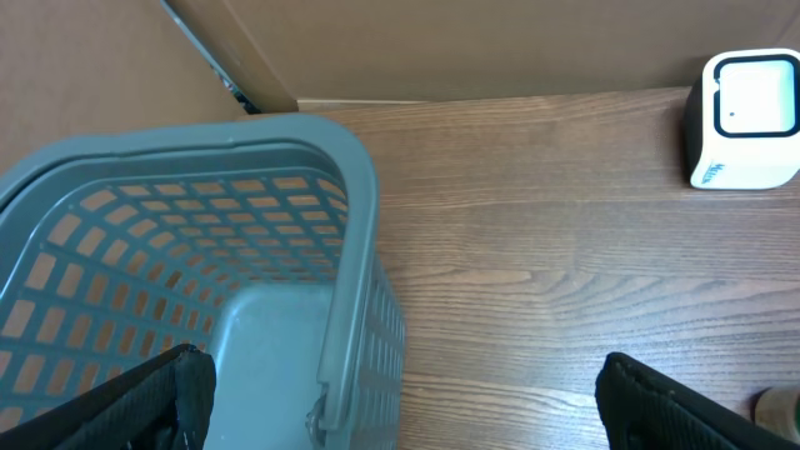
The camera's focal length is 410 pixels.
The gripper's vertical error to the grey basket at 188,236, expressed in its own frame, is 107 millimeters down.
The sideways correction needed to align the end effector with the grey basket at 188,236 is 204 millimeters left.
